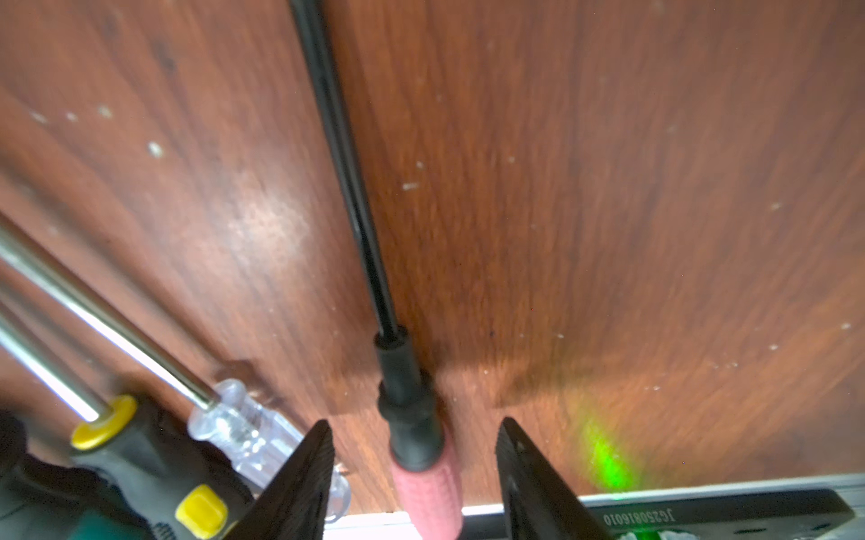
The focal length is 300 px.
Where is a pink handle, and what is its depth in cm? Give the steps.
Location: (429, 490)
Edges: (398, 495), (461, 483)
Apparent span = √((461 - 398)² + (495 - 483)²) = 64 px
Actual span ≈ 2.1 cm
Depth = focal length × actual span / apparent span = 300 × 2.1 / 64 = 9.8 cm
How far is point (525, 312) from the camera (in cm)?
7.4
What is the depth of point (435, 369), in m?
0.086
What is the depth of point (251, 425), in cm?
8.9
